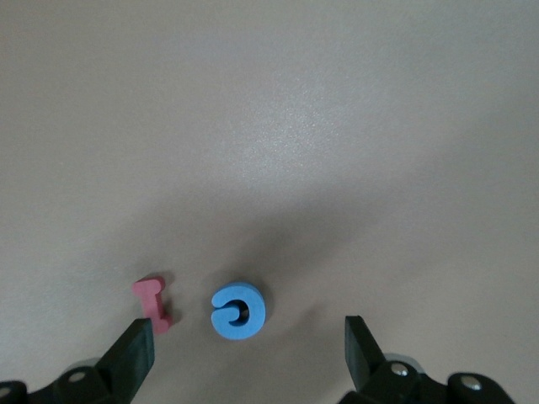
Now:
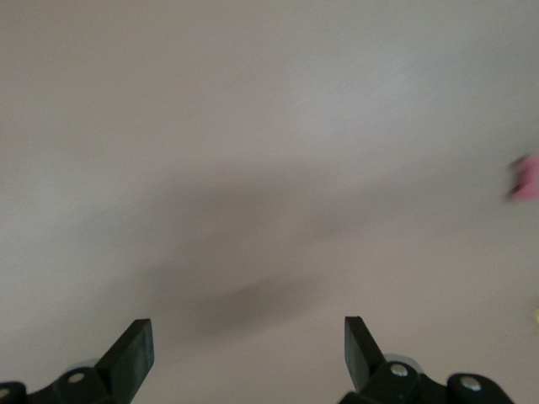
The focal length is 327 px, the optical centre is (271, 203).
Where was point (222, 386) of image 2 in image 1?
out of view
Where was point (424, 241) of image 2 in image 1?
out of view
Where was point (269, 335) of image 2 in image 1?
out of view
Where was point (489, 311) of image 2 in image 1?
out of view
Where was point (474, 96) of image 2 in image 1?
[31, 248]
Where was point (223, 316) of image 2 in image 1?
out of view
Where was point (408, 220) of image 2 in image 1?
out of view
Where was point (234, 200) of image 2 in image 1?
out of view
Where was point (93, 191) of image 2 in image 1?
out of view
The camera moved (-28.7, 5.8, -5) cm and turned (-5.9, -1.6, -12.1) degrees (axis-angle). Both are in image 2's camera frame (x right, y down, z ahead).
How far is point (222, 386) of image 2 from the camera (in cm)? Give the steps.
Same point in image 1: out of view, so can't triangulate
Estimated depth ≈ 28.4 cm
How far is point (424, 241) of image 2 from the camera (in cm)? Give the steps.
Same point in image 1: out of view, so can't triangulate
Estimated depth ≈ 25.9 cm
